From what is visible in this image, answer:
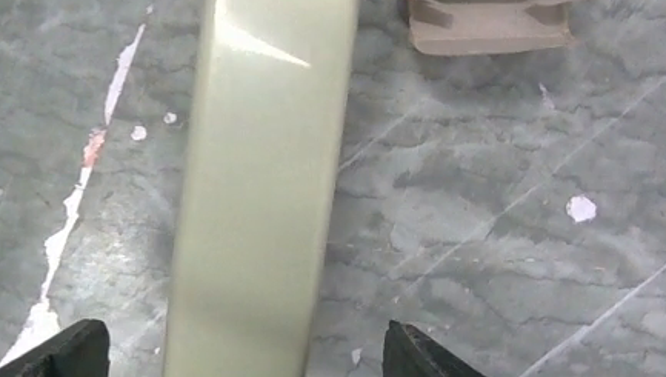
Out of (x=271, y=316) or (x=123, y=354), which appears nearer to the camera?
(x=271, y=316)

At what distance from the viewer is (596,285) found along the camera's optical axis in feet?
0.58

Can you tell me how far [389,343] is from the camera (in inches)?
5.44

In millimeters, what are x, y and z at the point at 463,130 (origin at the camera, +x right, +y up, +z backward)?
(31, 14, -168)

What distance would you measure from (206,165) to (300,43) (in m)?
0.03

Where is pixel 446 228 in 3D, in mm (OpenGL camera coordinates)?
(28, -10, -173)

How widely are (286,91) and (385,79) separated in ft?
0.16

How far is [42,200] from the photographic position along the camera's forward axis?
0.17 metres

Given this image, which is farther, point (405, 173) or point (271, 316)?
point (405, 173)

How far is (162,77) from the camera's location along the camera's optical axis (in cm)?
16.1

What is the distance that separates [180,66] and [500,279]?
0.318 ft

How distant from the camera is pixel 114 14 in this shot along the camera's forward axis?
0.16 m

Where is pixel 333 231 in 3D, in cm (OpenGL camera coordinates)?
(0.0, -1.1, -17.1)

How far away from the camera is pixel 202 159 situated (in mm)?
120

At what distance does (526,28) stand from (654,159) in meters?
0.05

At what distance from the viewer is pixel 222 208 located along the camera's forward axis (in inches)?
4.71

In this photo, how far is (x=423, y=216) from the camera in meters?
0.17

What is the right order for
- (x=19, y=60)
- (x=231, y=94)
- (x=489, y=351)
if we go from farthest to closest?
(x=489, y=351) > (x=19, y=60) > (x=231, y=94)

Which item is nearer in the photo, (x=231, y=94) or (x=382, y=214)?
(x=231, y=94)

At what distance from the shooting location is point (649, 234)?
0.577ft

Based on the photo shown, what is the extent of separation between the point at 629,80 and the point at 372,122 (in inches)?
2.40

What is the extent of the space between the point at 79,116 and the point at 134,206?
0.03 metres

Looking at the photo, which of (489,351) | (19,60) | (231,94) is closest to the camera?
(231,94)
